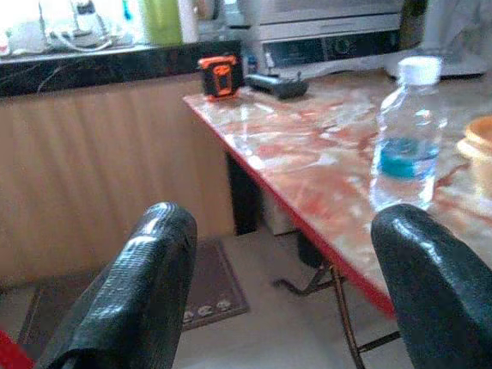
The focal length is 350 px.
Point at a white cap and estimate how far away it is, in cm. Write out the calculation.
Pixel: (419, 70)
Edge pixels: (399, 70), (440, 70)
Size in the image = 440 - 399 = 41 px
True size ≈ 3.3 cm
Distance from the camera = focal length · true size / size in the image = 350 · 3.3 / 41 = 28.2 cm
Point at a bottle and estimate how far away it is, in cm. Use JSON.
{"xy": [411, 119], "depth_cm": 29.4}
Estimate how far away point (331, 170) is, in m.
0.43
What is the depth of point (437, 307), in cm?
6.9
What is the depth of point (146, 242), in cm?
7.6
